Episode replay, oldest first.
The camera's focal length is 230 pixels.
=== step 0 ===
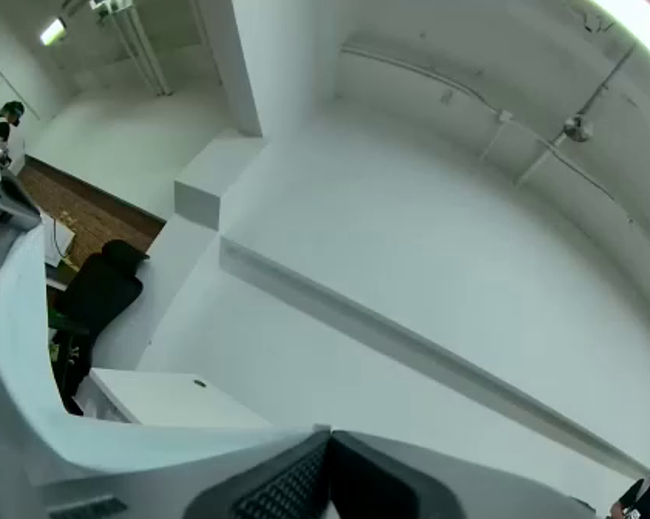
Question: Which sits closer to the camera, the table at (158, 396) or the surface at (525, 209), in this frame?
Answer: the table at (158, 396)

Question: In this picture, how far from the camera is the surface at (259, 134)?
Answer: 144 centimetres

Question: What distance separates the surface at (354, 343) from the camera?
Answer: 122 centimetres

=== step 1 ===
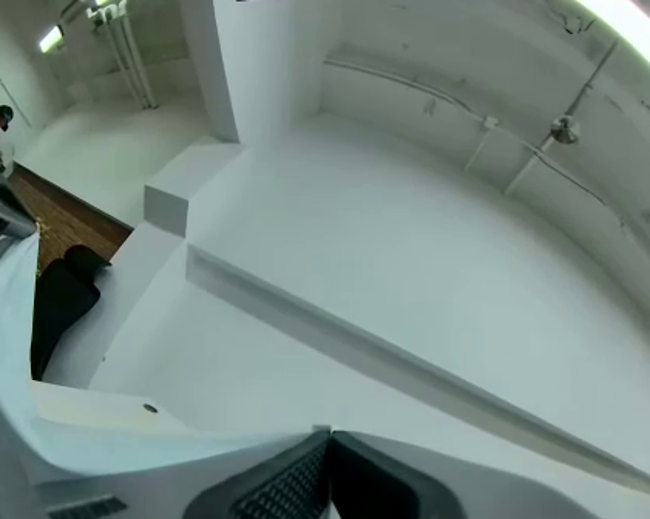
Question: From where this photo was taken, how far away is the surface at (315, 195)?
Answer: 140 centimetres

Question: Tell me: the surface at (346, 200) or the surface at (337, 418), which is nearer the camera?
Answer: the surface at (337, 418)

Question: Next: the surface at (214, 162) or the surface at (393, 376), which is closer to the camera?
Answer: the surface at (393, 376)

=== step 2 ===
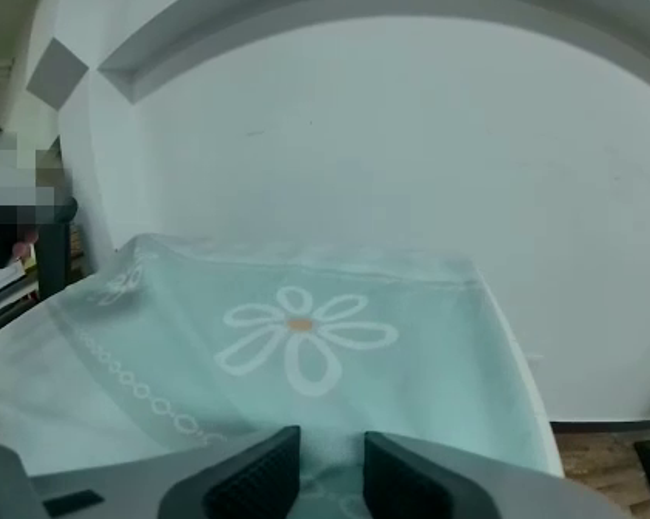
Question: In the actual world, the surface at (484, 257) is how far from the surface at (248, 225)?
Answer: 70 centimetres

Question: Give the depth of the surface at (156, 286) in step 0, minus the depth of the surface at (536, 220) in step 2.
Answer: 70 centimetres

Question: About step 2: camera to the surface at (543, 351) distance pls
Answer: 55 centimetres

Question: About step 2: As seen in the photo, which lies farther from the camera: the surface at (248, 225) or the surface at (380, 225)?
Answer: the surface at (248, 225)

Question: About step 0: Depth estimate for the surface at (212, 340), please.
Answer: 123 centimetres

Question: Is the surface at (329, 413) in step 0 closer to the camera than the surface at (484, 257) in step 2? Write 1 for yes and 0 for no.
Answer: 0

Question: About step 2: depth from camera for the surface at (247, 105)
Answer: 64 centimetres

